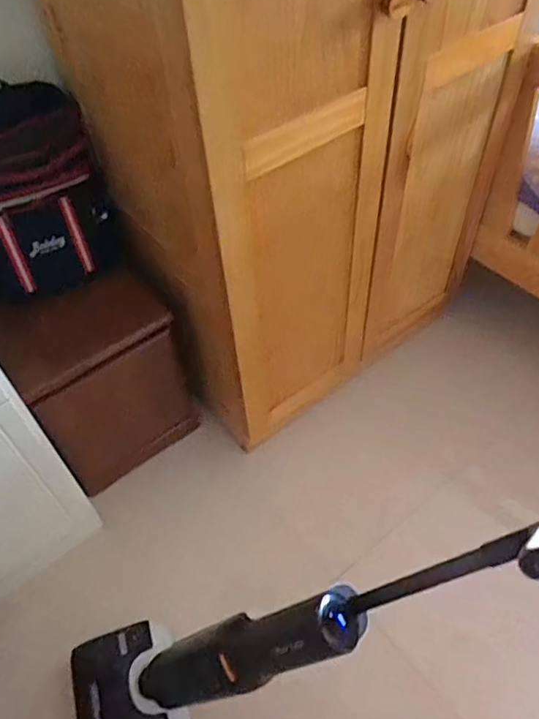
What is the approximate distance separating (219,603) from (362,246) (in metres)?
0.954

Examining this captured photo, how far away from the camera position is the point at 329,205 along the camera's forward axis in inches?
45.39

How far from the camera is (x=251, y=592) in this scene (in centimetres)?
140.3

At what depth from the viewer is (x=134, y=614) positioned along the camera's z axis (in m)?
1.393

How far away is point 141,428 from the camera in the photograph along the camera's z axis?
1.397m

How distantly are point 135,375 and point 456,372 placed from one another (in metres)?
1.027

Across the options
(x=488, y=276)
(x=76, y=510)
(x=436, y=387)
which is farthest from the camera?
(x=436, y=387)

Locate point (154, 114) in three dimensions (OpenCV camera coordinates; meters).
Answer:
(-0.182, -0.386, 0.906)

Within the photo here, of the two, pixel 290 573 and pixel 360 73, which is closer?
pixel 360 73

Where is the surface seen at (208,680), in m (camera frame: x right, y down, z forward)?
(-0.105, 0.548, 0.939)

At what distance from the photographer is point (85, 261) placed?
4.063 ft

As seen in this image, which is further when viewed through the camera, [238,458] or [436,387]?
[436,387]

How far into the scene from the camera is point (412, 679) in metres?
1.203

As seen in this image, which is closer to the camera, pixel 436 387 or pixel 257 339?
pixel 257 339

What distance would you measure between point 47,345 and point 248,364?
0.469m

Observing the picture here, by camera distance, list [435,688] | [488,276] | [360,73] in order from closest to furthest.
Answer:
[360,73] < [435,688] < [488,276]

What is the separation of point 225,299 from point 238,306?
39mm

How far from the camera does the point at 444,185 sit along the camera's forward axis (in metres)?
1.387

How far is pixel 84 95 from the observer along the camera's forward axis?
105.3cm

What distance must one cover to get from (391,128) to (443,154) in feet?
0.832

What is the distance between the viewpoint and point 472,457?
189.6 cm

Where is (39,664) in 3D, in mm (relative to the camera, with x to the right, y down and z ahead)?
(-546, 725, 1304)

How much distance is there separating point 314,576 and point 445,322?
2.763 feet
